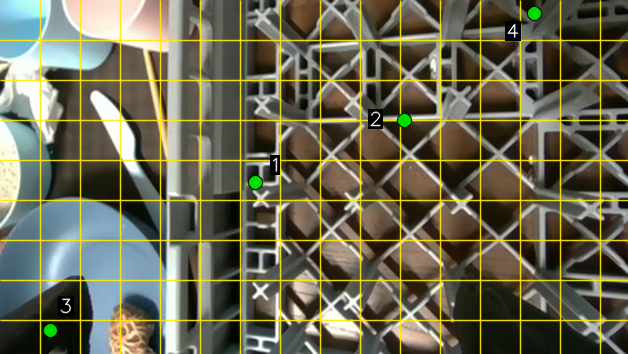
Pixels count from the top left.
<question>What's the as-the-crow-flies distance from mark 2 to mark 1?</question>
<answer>~0.120 metres.</answer>
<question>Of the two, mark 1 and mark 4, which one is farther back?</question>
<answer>Mark 1.</answer>
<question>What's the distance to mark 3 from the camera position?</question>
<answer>~0.081 metres.</answer>
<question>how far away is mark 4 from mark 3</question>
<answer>~0.305 metres.</answer>
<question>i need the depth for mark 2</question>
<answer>~0.299 metres.</answer>
